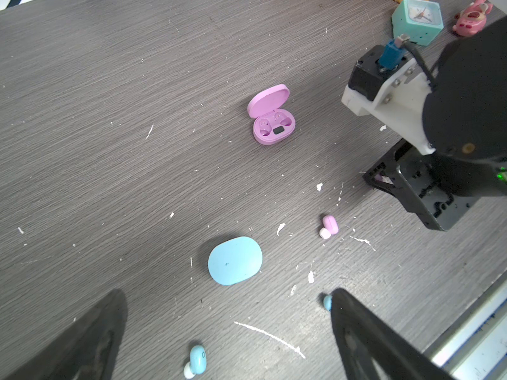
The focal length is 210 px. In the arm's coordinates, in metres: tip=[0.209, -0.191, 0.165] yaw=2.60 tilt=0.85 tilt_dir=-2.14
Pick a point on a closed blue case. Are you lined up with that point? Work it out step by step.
Closed blue case: at (234, 260)
Where the gripper would land if it went straight down: (220, 285)
Gap right in the image ≈ 0.014 m
Gap up in the image ≈ 0.023 m
Image right, in the arm's axes = (cos(yaw), sin(yaw)) = (cos(2.60), sin(2.60)) = (-0.857, 0.516)
Image up, in the arm's axes = (-sin(yaw), cos(yaw)) = (-0.516, -0.857)
Move = gap right × image right + gap up × image up = 0.014 × (-0.857, 0.516) + 0.023 × (-0.516, -0.857) = (-0.024, -0.012) m
Target = tip + move = (0.209, -0.191) + (-0.024, -0.012) = (0.185, -0.203) m
Length of the move = √((-0.024)² + (-0.012)²) = 0.027 m
Lined up (within 0.02 m)? 0.027 ≥ 0.02, so no
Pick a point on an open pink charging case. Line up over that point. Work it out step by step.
Open pink charging case: at (273, 122)
Where the gripper would land if it went straight down: (220, 285)
Gap right in the image ≈ 0.069 m
Gap up in the image ≈ 0.188 m
Image right, in the arm's axes = (cos(yaw), sin(yaw)) = (cos(2.60), sin(2.60)) = (-0.857, 0.516)
Image up, in the arm's axes = (-sin(yaw), cos(yaw)) = (-0.516, -0.857)
Move = gap right × image right + gap up × image up = 0.069 × (-0.857, 0.516) + 0.188 × (-0.516, -0.857) = (-0.156, -0.126) m
Target = tip + move = (0.209, -0.191) + (-0.156, -0.126) = (0.053, -0.317) m
Length of the move = √((-0.156)² + (-0.126)²) = 0.201 m
Lined up to begin with (within 0.02 m)? 0.201 ≥ 0.02, so no
